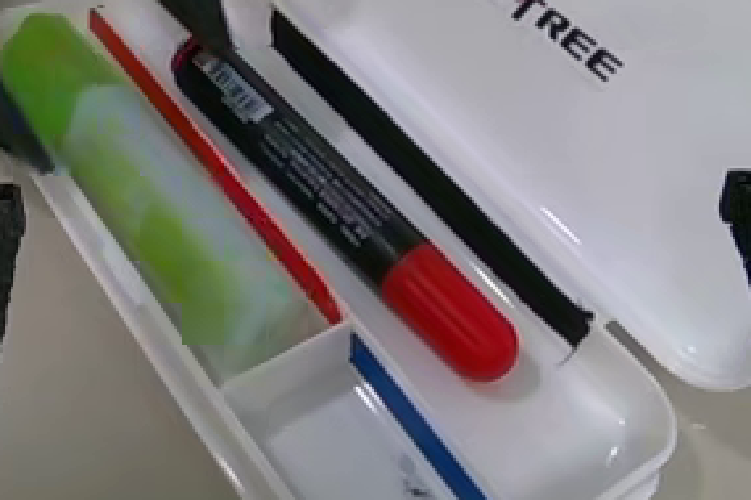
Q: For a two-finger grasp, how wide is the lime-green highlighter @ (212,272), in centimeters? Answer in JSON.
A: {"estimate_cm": 2.6}
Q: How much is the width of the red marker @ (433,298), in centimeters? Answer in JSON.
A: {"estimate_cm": 1.6}
